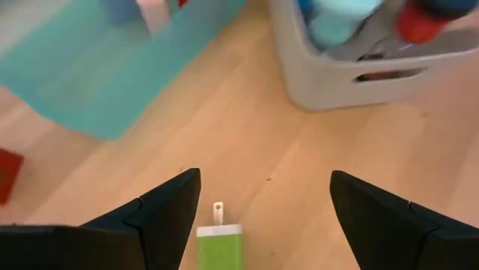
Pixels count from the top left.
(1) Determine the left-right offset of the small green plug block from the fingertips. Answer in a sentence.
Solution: The left/right displacement of the small green plug block relative to the tool tip is 2.5 centimeters to the left.
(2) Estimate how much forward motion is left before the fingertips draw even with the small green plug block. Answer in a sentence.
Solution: In the gripper's forward direction, the gap from the tips to the small green plug block measures 3.3 centimeters.
